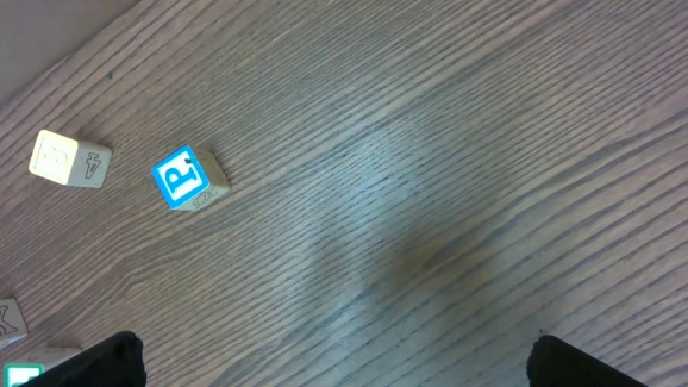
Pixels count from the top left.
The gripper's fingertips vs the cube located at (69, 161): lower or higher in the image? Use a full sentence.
In the image, the gripper's fingertips appear lower than the cube located at (69, 161).
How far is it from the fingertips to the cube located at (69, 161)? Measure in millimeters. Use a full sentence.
The distance from the fingertips to the cube located at (69, 161) is 241 millimeters.
